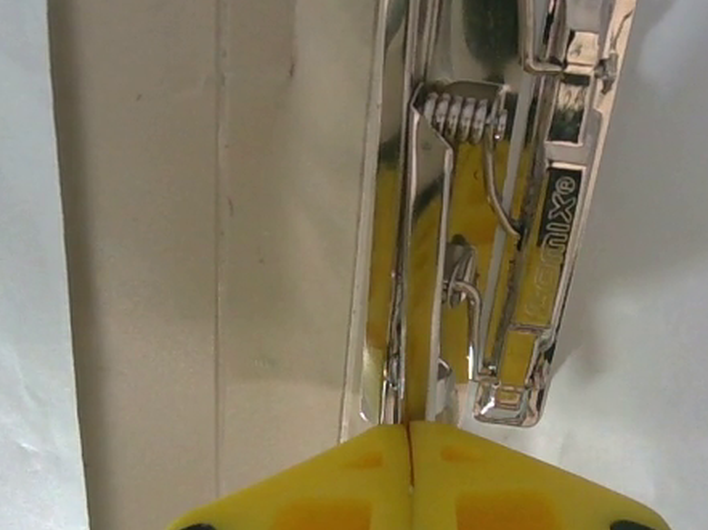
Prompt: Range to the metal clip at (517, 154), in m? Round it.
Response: 0.08 m

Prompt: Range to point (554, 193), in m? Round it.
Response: 0.08 m

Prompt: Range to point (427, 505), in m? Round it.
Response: 0.07 m

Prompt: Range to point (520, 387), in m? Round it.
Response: 0.09 m

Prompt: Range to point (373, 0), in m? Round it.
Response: 0.08 m

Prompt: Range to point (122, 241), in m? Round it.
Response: 0.09 m

